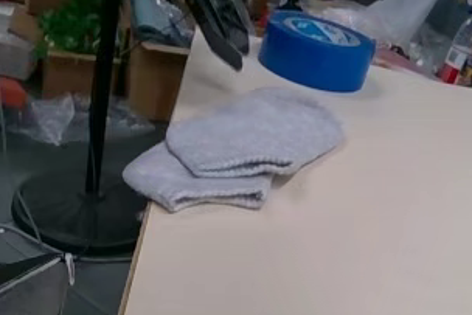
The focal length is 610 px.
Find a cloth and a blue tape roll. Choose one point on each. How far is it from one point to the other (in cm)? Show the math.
Cloth: pixel (156, 174), depth ≈ 37.3 cm
Blue tape roll: pixel (314, 51), depth ≈ 58.6 cm
Difference across the image ≈ 17.4 cm
Depth difference = 58.6 − 37.3 = 21.3 cm
Distance = √(difference across the image² + depth difference²) = √(17.4² + 21.3²) = 27.5 cm
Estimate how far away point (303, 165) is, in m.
0.42
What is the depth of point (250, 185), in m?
0.37
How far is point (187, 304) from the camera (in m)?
0.28
